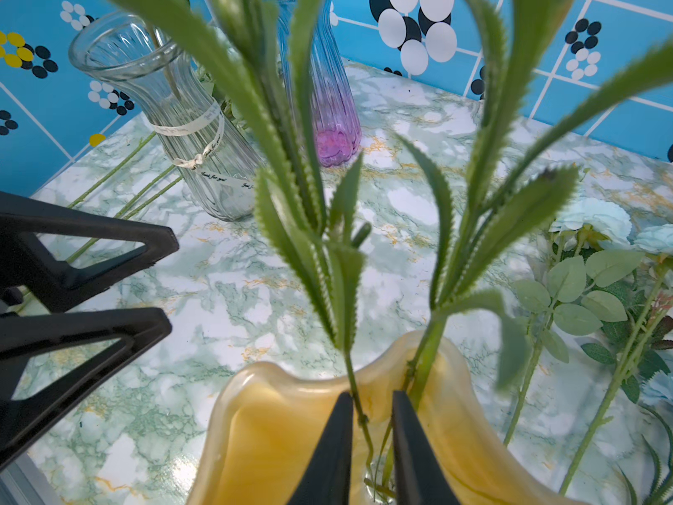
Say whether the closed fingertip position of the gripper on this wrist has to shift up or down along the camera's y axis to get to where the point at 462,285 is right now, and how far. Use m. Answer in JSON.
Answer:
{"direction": "up", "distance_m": 0.040}

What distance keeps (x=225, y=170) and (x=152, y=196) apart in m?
0.188

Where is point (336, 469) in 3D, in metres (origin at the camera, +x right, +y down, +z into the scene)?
(0.000, 0.045, 0.063)

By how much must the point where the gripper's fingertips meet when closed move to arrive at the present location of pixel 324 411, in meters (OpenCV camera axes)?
(-0.014, 0.004, 0.007)

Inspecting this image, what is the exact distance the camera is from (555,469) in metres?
0.250

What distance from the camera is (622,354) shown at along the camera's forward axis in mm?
264

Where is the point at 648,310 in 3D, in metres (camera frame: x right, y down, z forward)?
(0.340, 0.059, 0.275)

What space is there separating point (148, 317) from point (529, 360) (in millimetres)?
334

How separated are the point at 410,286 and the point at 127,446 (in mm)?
340

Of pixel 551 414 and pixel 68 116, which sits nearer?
pixel 551 414

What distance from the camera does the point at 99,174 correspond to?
507 mm

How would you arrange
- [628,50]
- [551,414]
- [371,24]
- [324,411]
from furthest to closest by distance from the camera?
1. [371,24]
2. [628,50]
3. [551,414]
4. [324,411]

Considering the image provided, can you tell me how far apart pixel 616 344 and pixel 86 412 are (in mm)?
574

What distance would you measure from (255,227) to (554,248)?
0.403m

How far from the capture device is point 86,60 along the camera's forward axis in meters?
0.253

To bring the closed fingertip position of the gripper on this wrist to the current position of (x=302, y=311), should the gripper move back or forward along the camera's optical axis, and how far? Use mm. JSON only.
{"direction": "forward", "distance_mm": 258}

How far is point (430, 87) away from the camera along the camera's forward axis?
50.9 cm

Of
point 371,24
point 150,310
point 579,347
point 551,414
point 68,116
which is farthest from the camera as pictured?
point 68,116

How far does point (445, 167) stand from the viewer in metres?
0.426

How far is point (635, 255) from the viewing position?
26.6 centimetres

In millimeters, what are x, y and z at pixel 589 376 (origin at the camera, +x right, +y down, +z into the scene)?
(270, 124, 278)

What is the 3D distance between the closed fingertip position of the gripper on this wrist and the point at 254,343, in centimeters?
27.3

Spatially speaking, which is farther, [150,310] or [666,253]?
[666,253]

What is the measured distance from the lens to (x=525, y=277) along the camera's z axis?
0.334 meters

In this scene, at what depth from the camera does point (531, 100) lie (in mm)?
419

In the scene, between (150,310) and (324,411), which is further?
(150,310)

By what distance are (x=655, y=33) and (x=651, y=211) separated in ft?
0.676
